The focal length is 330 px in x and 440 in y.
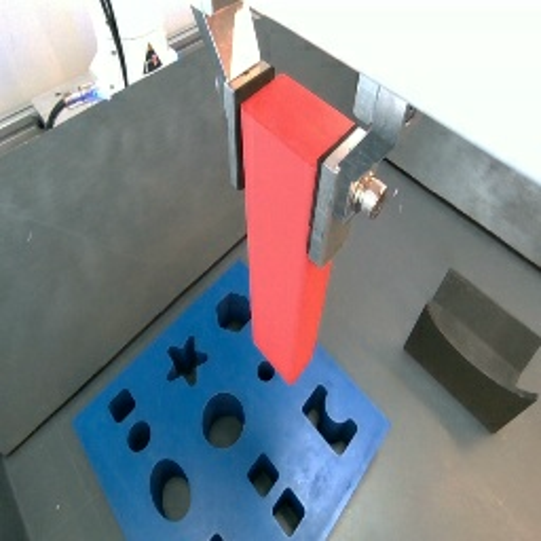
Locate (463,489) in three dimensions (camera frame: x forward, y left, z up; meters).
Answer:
(0.346, -0.211, -0.171)

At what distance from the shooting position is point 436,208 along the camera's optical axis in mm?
546

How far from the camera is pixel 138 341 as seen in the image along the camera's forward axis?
1.387ft

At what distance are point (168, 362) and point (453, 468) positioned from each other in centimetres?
32.1

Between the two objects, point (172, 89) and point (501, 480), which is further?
point (172, 89)

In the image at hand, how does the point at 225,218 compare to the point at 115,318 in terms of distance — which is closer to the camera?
the point at 115,318

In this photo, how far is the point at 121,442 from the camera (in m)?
0.318

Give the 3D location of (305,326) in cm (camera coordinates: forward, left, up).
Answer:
(19.3, -2.4, -2.3)

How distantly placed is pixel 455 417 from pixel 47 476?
455 mm

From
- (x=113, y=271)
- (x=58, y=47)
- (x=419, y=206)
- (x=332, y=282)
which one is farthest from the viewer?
(x=58, y=47)

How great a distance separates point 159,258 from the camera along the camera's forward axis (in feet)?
1.430

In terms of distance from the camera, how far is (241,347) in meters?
0.368

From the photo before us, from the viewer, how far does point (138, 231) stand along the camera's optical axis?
421 mm

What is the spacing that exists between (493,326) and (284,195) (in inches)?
14.37

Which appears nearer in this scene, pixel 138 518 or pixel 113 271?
pixel 138 518

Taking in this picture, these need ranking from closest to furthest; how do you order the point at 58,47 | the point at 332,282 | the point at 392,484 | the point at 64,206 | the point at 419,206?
the point at 392,484 → the point at 64,206 → the point at 332,282 → the point at 419,206 → the point at 58,47

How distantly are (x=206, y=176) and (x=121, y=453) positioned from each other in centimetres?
28.4

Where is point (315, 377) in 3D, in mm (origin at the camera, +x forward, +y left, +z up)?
(352, -55, -83)

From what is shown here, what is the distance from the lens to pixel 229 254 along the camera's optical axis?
49.4cm

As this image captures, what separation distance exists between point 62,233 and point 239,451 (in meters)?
0.270

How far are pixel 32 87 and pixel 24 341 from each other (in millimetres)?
461

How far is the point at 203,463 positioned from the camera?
31.0 centimetres

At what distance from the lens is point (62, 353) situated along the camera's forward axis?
0.378 meters
